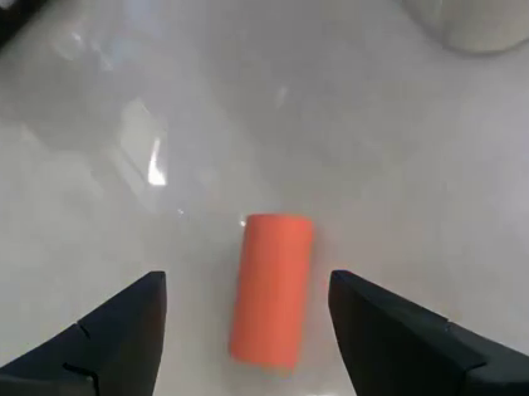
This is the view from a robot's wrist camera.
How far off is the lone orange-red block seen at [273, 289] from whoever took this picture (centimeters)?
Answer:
about 17.0 centimetres
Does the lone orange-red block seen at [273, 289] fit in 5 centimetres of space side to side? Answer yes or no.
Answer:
yes
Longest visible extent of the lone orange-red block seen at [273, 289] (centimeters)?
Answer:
about 6.3 centimetres
